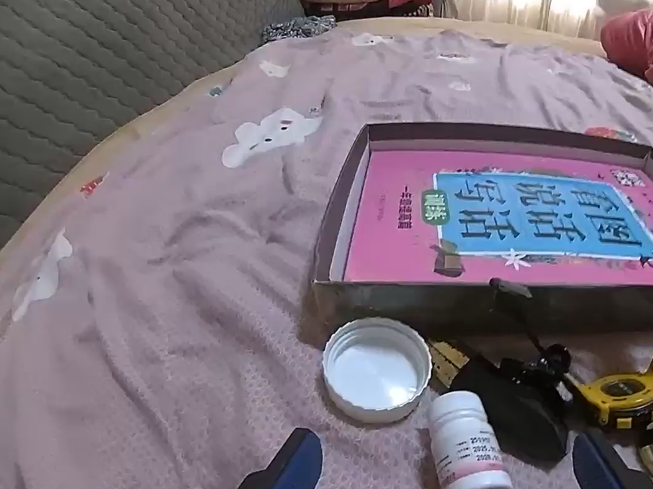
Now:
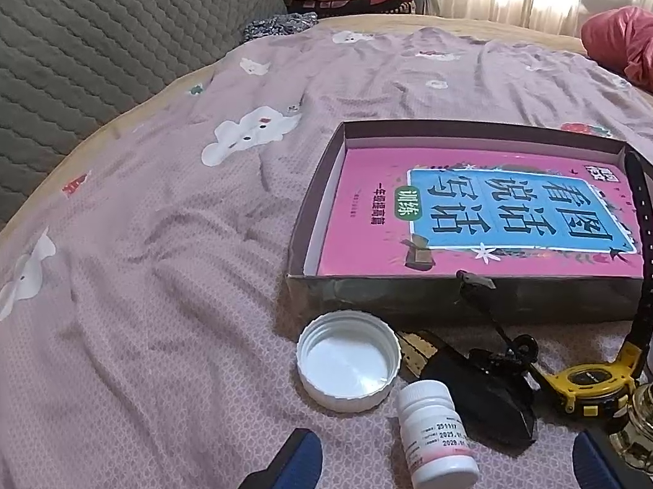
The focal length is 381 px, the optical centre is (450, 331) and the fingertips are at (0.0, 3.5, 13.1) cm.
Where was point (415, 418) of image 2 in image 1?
[447, 431]
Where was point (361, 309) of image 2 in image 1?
[390, 316]
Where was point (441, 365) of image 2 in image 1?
[473, 375]
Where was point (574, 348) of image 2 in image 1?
[606, 358]
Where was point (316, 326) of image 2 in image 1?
[344, 333]
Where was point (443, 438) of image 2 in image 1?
[476, 452]
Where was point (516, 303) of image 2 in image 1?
[548, 311]
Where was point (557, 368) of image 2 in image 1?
[590, 379]
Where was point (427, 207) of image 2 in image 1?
[455, 211]
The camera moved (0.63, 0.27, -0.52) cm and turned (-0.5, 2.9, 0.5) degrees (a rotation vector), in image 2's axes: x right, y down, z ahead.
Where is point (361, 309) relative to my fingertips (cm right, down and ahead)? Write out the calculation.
Same point in image 1: (390, 316)
Lens distortion: small
With the camera's turn undone = (390, 316) rotated by (0.5, -2.9, -0.5) degrees = (370, 313)
Disparity in x = 370 - 361 = 9 px, too small to triangulate
Depth ~ 19.3 cm
Right of the camera = (x - centre x) * depth / focal length = (361 - 450) * 19.3 / 381 = -4.5 cm
Down from the camera = (y - centre y) * depth / focal length = (309 - 331) * 19.3 / 381 = -1.1 cm
From the fingertips = (right, down, depth) - fingertips = (-4.5, -1.1, 19.3) - (0.0, 3.5, 13.1) = (-4.5, -4.6, 6.2) cm
Would the fingertips close on that exact spot? no
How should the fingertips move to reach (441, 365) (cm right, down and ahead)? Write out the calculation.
Same point in image 1: (473, 375)
Lens distortion: small
With the camera's turn undone = (473, 375) rotated by (0.5, -2.9, -0.5) degrees = (454, 371)
Disparity in x = 454 - 441 = 13 px
Pixels from centre = 454 - 450 = 4 px
Depth = (focal length * move right - pixels from centre * move ahead) / disparity = (381 * 0.63 - 4 * (-0.52)) / 13 = (240.03 - (-2.08)) / 13 = 242.11 / 13 = 18.6 cm
Right of the camera = (x - centre x) * depth / focal length = (441 - 450) * 18.6 / 381 = -0.4 cm
Down from the camera = (y - centre y) * depth / focal length = (365 - 331) * 18.6 / 381 = 1.7 cm
From the fingertips = (right, down, depth) - fingertips = (-0.4, 1.7, 18.6) - (0.0, 3.5, 13.1) = (-0.4, -1.8, 5.5) cm
Would the fingertips close on that exact spot? no
